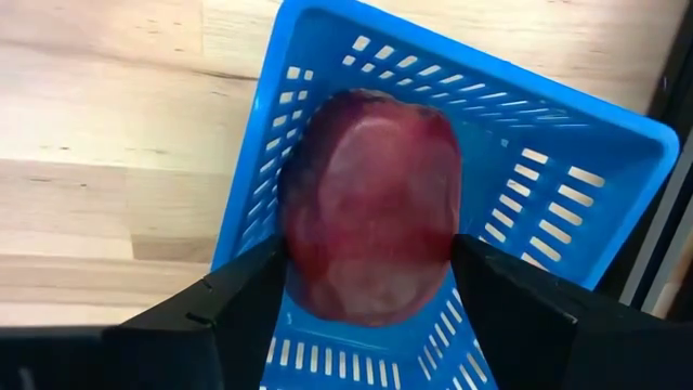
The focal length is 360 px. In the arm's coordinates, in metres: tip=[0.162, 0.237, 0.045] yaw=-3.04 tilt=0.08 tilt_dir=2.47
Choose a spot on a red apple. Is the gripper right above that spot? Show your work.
Red apple: at (373, 206)
Where the gripper would land: (377, 256)
Error right in the picture ≈ -0.003 m
Error up in the picture ≈ 0.019 m
Picture right, in the arm's axes = (cos(yaw), sin(yaw)) = (cos(-3.04), sin(-3.04)) = (-0.995, -0.101)
Picture up, in the arm's axes = (-sin(yaw), cos(yaw)) = (0.101, -0.995)
Move = error right × picture right + error up × picture up = -0.003 × (-0.995, -0.101) + 0.019 × (0.101, -0.995) = (0.005, -0.019) m
Target = tip + move = (0.162, 0.237) + (0.005, -0.019) = (0.167, 0.218) m
Distance to move = √(0.005² + (-0.019)²) = 0.01965 m
Lined up (within 0.02 m)? 0.01965 < 0.02, so yes
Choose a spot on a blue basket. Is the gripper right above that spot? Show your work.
Blue basket: at (552, 185)
Where the gripper would land: (377, 256)
Error right in the picture ≈ 0.082 m
Error up in the picture ≈ 0.005 m
Picture right, in the arm's axes = (cos(yaw), sin(yaw)) = (cos(-3.04), sin(-3.04)) = (-0.995, -0.101)
Picture up, in the arm's axes = (-sin(yaw), cos(yaw)) = (0.101, -0.995)
Move = error right × picture right + error up × picture up = 0.082 × (-0.995, -0.101) + 0.005 × (0.101, -0.995) = (-0.081, -0.013) m
Target = tip + move = (0.162, 0.237) + (-0.081, -0.013) = (0.081, 0.224) m
Distance to move = √((-0.081)² + (-0.013)²) = 0.082 m
Lined up (within 0.02 m)? 0.082 ≥ 0.02, so no
